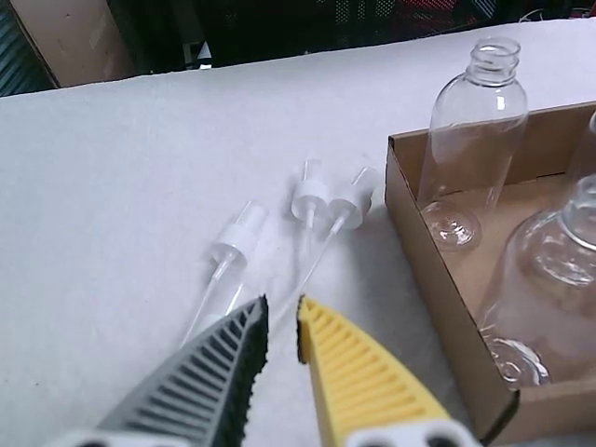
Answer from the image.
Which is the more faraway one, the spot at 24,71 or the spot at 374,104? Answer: The spot at 24,71 sits farther back.
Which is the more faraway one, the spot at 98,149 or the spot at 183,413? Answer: The spot at 98,149 sits farther back.
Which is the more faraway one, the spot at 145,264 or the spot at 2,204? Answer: The spot at 2,204 sits farther back.
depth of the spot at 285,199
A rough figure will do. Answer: Depth: 292mm.
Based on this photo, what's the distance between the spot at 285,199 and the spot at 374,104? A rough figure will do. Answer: 139mm
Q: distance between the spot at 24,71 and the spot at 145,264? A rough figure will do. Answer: It comes to 1082mm.
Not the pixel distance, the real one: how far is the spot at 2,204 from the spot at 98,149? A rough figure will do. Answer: About 82mm, straight-line.
